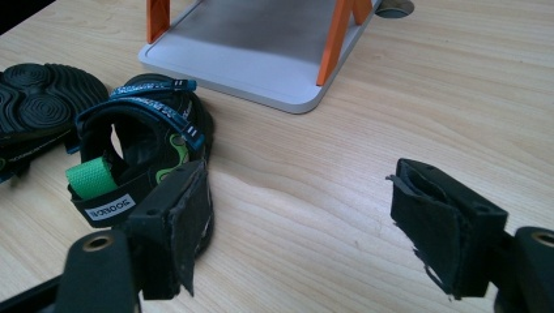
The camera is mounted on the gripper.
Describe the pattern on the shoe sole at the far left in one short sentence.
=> The black sole has wavy grooves and rounded swirls of concentric ridges.
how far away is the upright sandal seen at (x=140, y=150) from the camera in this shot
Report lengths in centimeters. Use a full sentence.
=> The distance from the camera to the upright sandal seen at (x=140, y=150) comes out to 23.3 cm.
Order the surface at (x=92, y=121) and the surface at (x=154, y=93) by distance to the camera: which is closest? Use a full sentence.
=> Comparing how far the surface at (x=92, y=121) and the surface at (x=154, y=93) are from the camera, the nearer is the surface at (x=92, y=121).
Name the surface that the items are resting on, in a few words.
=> A light wood-grain tabletop.
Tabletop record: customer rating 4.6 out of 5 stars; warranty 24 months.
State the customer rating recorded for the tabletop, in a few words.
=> 4.6 out of 5 stars
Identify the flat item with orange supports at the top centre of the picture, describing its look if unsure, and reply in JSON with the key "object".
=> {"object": "flat grey base or tray with rounded corners"}
